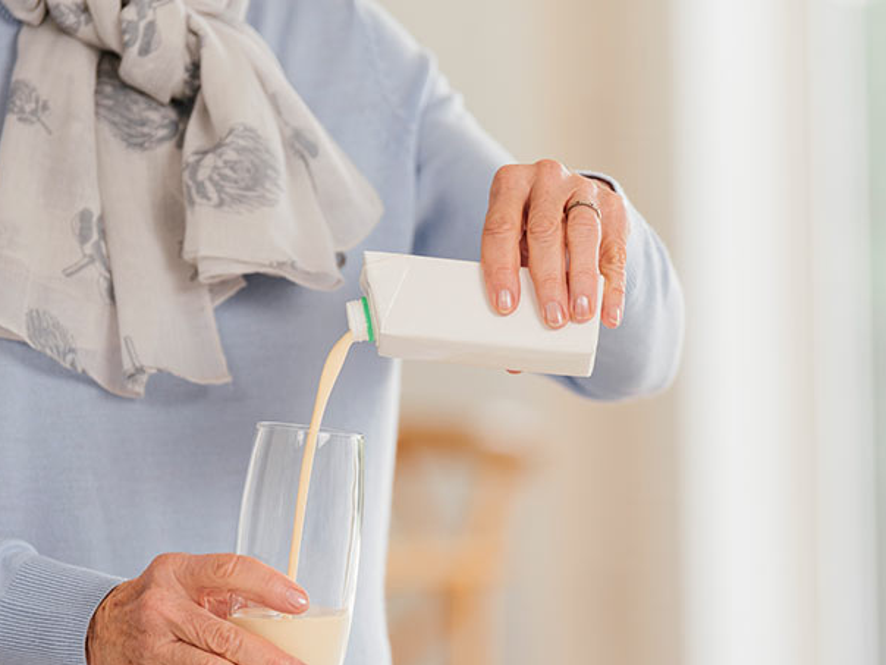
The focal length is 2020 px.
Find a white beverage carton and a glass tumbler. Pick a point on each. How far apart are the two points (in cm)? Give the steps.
White beverage carton: pixel (461, 319), depth ≈ 106.7 cm
Glass tumbler: pixel (316, 554), depth ≈ 104.9 cm
Gap in the image plane ≈ 14.4 cm
Depth gap = 106.7 − 104.9 = 1.8 cm
Distance = √(gap in the image plane² + depth gap²) = √(14.4² + 1.8²) = 14.5 cm
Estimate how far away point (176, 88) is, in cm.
131.8
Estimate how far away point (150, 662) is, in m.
1.043
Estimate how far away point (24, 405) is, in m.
1.251
